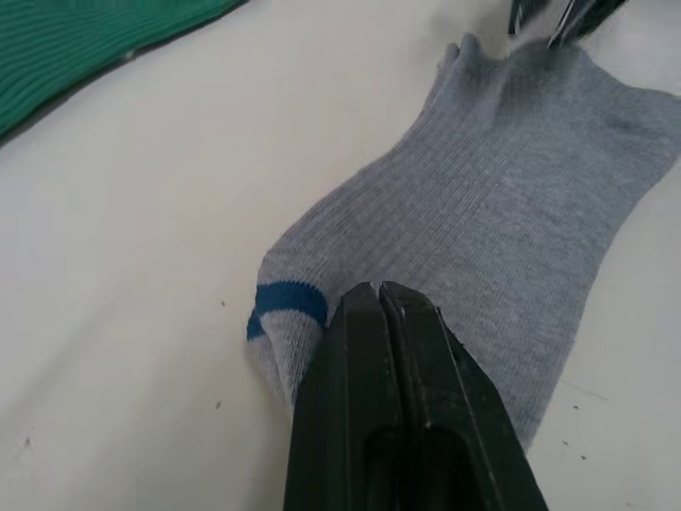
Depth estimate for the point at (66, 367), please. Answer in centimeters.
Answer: 10.9
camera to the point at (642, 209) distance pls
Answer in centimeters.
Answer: 13.0
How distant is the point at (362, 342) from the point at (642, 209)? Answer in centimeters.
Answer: 11.4
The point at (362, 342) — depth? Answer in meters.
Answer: 0.068
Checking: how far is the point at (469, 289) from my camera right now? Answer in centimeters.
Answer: 10.5
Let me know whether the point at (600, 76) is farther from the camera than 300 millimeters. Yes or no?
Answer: No.
